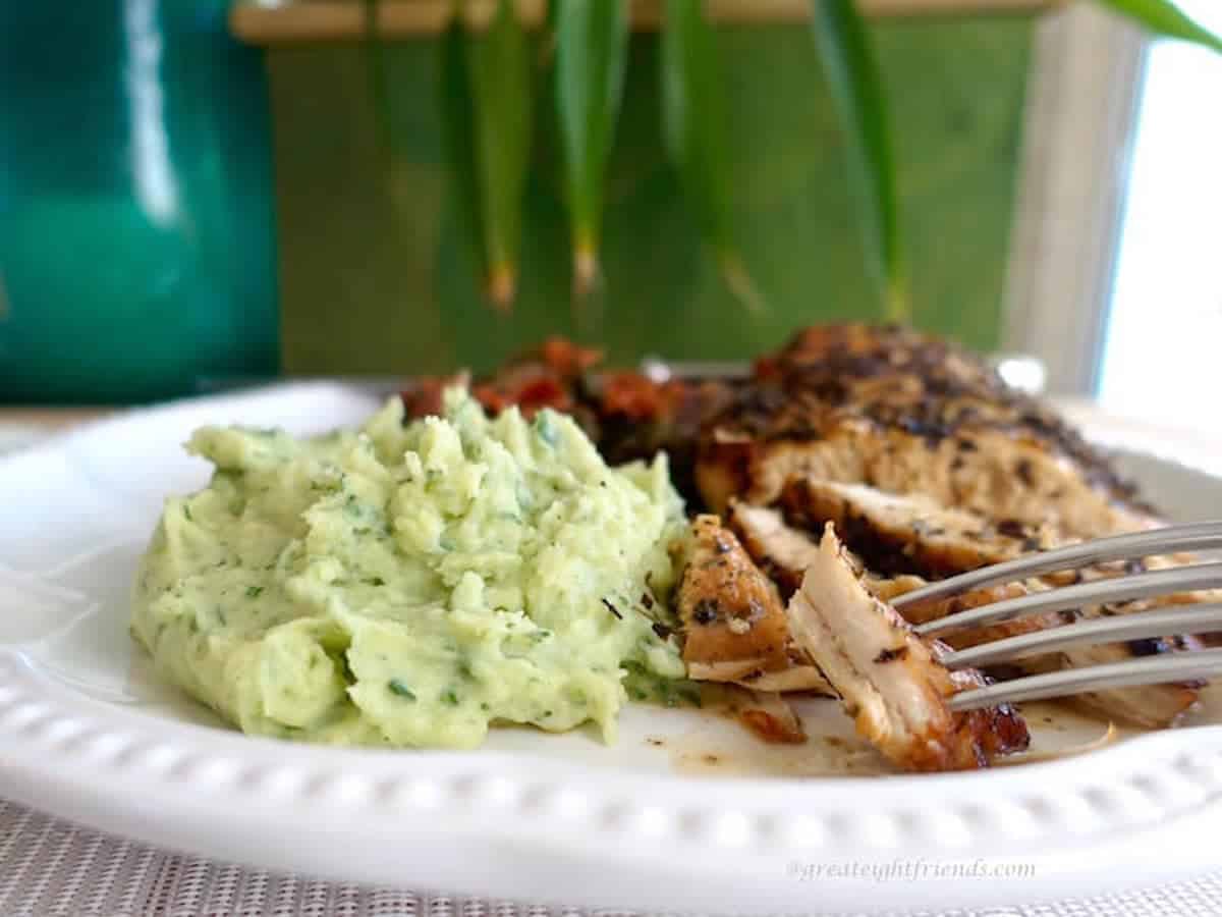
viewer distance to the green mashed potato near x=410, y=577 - 25 cm.
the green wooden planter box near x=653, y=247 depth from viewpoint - 55 cm.
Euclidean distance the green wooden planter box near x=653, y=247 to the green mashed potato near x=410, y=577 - 32 cm.
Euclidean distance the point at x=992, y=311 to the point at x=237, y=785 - 43 cm.
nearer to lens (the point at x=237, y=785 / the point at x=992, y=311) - The point at x=237, y=785.
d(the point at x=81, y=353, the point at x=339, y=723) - 28 cm.
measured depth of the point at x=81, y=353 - 46 cm.
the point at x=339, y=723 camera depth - 23 cm.
